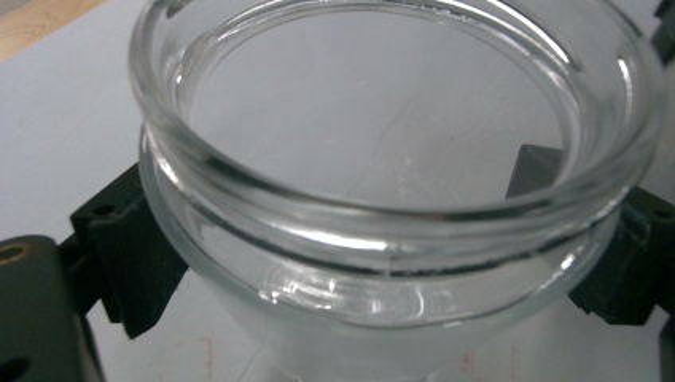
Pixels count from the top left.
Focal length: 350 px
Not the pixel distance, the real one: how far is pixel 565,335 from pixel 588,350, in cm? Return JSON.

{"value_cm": 1.2}

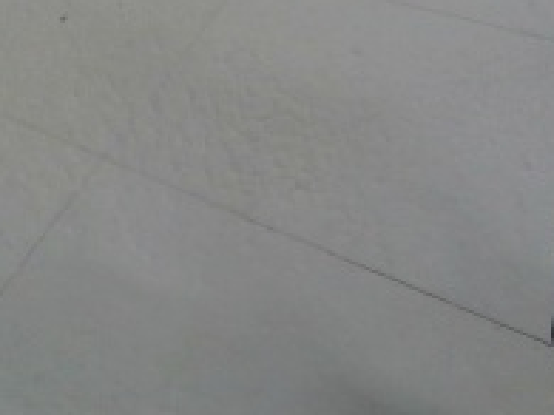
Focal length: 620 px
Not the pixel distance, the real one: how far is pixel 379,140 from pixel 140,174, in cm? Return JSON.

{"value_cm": 6.9}

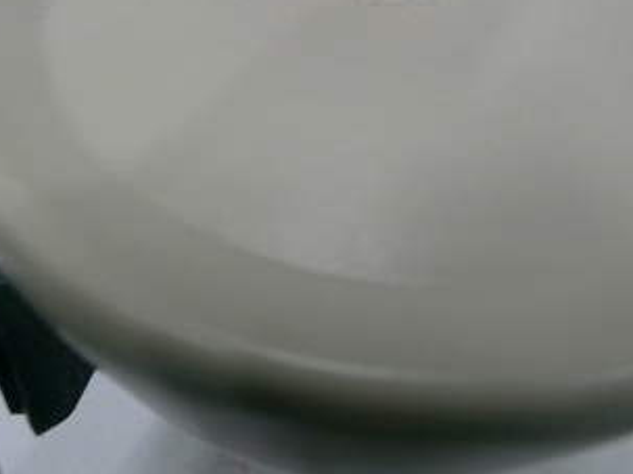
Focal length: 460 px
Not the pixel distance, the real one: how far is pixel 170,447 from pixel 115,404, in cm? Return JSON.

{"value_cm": 2.1}

